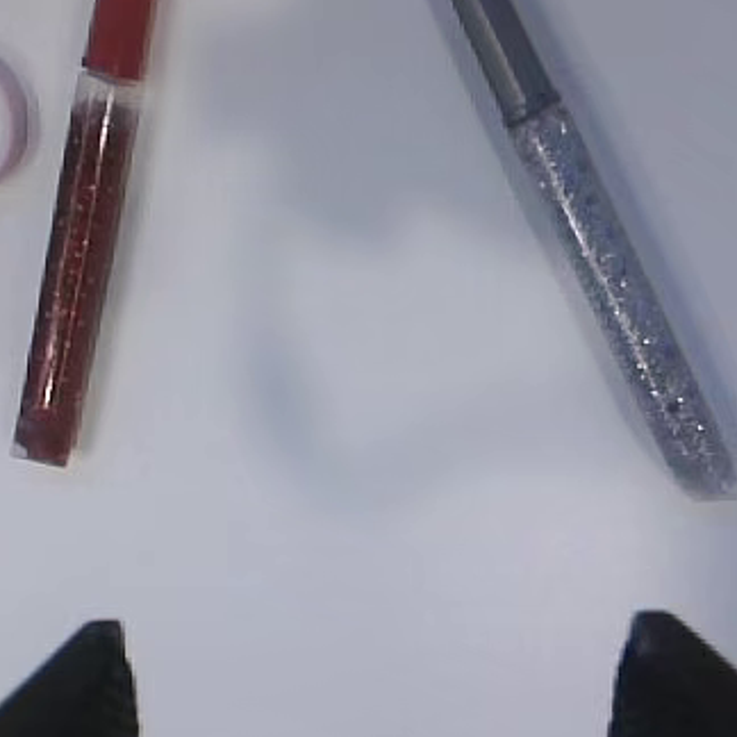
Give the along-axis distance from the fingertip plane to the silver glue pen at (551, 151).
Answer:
5.8 in
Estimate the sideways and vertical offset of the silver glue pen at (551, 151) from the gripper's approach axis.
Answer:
1.7 in right, 0.9 in up
